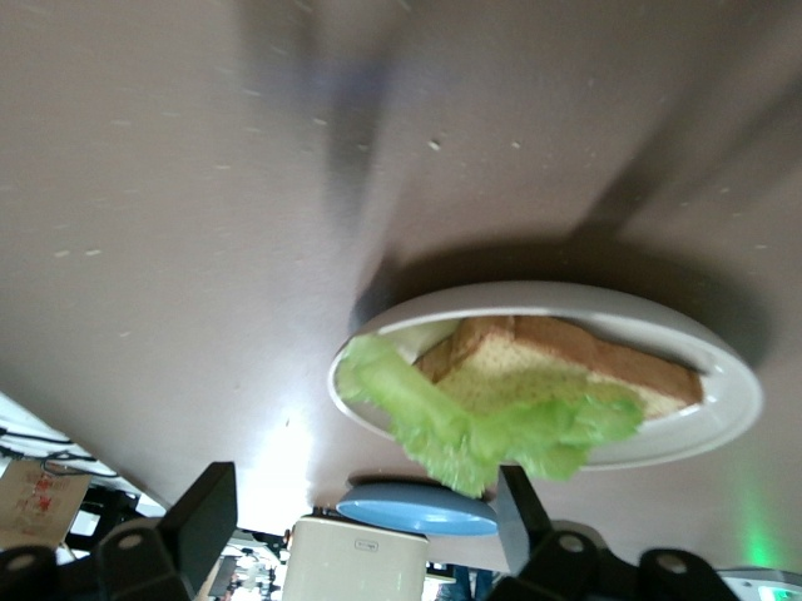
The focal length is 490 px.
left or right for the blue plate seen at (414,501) Right.
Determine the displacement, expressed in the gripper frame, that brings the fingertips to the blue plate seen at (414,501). Right 0.024 m / down 0.184 m / forward 0.317 m.
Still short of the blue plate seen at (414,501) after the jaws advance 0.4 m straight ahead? No.
